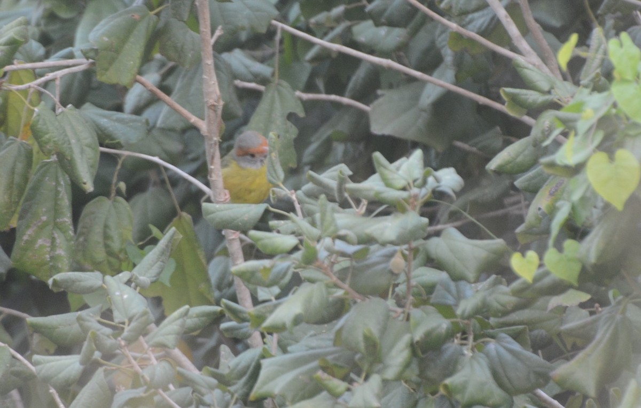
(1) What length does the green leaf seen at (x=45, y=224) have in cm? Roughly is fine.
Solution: 10
